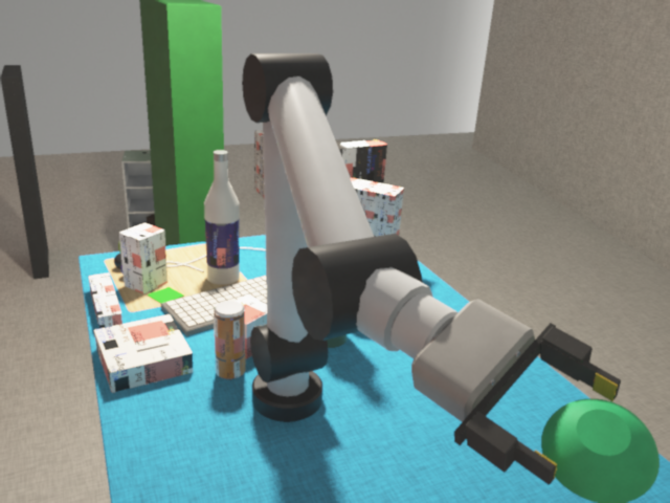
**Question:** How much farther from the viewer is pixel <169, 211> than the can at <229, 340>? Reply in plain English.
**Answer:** The gap is 1.54 metres.

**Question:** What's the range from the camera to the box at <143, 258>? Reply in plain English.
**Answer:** It's 1.31 metres away.

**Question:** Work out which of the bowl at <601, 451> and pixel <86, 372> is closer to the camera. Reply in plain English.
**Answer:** The bowl at <601, 451>, it seems.

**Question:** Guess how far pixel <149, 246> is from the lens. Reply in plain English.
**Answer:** It's 1.32 metres away.

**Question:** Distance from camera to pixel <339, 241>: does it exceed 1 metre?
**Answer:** no

